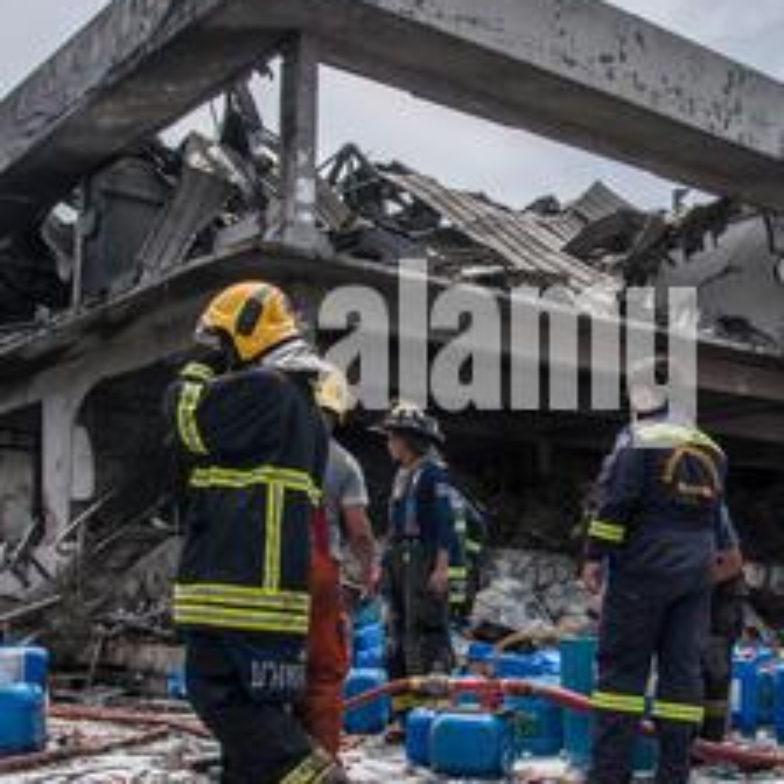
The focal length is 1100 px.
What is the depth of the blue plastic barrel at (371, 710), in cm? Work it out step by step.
Endpoints: (366, 668), (366, 735)
Physical span ~ 36.3 cm
Span in pixels = 735 - 668 = 67 px
Distance = focal length * physical span / span in pixels = 1100 * 36.3 / 67 = 596.0 cm
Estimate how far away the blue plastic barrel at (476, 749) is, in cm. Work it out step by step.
Endpoints: (428, 745), (513, 745)
Physical span ~ 35.4 cm
Span in pixels = 513 - 428 = 85 px
Distance = focal length * physical span / span in pixels = 1100 * 35.4 / 85 = 458.1 cm
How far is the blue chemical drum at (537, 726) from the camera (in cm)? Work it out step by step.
Endpoints: (530, 696), (530, 757)
Physical span ~ 28.4 cm
Span in pixels = 757 - 696 = 61 px
Distance = focal length * physical span / span in pixels = 1100 * 28.4 / 61 = 512.1 cm
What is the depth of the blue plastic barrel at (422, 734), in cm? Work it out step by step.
Endpoints: (422, 707), (414, 765)
Physical span ~ 25.6 cm
Span in pixels = sqrt((422 - 414)**2 + (765 - 707)**2) = 59 px
Distance = focal length * physical span / span in pixels = 1100 * 25.6 / 59 = 477.3 cm
